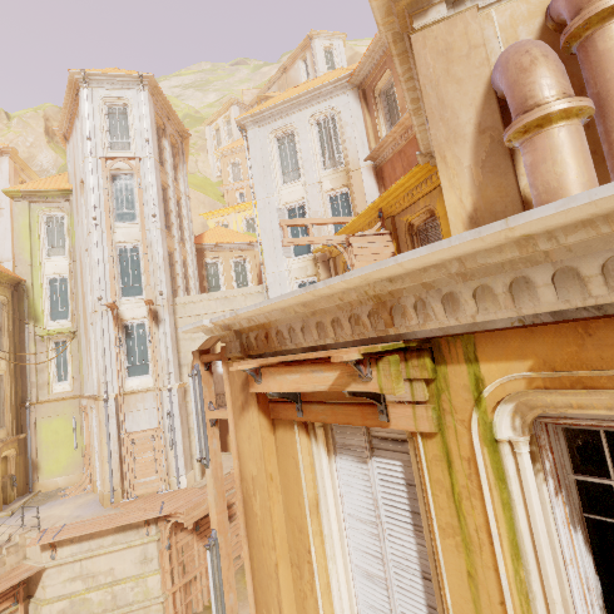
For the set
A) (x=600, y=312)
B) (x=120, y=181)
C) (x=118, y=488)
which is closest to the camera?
(x=600, y=312)

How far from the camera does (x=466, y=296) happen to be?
109 inches

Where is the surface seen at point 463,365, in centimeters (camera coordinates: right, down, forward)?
(114, 42, 305)

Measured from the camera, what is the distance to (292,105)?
1957 centimetres

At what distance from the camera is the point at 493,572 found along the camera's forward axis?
117 inches

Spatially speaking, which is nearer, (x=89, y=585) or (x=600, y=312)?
(x=600, y=312)

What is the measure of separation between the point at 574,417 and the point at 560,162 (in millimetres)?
2268

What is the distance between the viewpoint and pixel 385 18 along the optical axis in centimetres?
545

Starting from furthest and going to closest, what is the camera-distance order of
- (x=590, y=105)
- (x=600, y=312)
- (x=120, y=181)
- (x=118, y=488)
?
(x=120, y=181) > (x=118, y=488) > (x=590, y=105) > (x=600, y=312)

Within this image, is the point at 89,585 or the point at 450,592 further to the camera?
the point at 89,585

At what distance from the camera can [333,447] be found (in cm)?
462

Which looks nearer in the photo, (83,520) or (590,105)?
(590,105)

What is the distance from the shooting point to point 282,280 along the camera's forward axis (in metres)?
19.6

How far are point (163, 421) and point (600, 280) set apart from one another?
62.8 ft

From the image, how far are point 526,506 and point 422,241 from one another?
1038cm

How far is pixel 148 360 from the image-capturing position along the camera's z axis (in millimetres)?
19210

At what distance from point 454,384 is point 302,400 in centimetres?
189

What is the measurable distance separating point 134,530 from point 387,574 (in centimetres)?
1527

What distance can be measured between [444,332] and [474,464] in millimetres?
976

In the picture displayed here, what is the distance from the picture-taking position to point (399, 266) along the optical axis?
2712 millimetres

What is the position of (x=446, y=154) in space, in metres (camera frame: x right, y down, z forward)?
(1.72, -1.90, 4.98)

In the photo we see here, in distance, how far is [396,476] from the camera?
3.99m

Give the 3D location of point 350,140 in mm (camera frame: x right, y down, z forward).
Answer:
(1987, -7828, 18543)
